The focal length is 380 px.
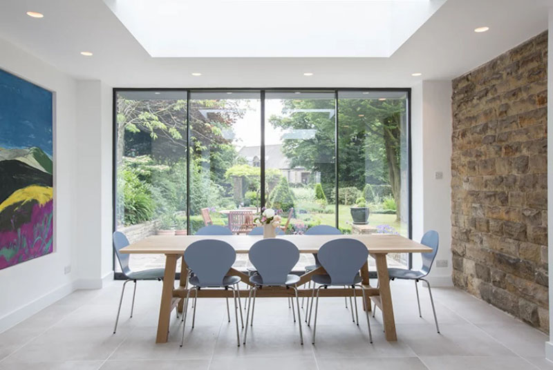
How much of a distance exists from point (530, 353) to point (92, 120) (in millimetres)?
5459

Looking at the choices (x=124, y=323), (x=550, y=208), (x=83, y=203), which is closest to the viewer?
(x=550, y=208)

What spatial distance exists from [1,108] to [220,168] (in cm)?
272

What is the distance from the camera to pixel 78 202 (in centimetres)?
509

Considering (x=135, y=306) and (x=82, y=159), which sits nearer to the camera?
(x=135, y=306)

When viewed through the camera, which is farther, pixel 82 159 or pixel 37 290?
pixel 82 159

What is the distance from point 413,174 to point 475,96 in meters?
1.38

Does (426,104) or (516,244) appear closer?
(516,244)

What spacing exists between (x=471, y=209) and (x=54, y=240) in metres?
5.05

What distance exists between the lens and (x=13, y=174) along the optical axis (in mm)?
3773

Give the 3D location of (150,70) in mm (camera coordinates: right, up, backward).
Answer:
(-1537, 1402, -4633)

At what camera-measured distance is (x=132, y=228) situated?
5.65 meters

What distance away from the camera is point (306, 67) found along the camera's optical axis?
4.57 m

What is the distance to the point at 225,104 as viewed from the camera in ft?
18.5

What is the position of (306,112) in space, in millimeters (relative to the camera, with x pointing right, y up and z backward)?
(445, 1069, -5629)

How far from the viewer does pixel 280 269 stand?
3.34 m

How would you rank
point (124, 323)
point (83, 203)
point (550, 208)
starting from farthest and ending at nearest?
1. point (83, 203)
2. point (124, 323)
3. point (550, 208)

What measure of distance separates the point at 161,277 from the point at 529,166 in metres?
3.69

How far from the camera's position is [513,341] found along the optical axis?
10.8 feet

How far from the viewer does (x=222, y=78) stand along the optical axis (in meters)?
5.02

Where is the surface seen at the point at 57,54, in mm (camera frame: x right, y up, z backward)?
(-2333, 1393, -4043)

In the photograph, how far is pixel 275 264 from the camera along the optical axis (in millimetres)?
3316

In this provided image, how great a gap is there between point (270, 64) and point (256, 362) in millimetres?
3156
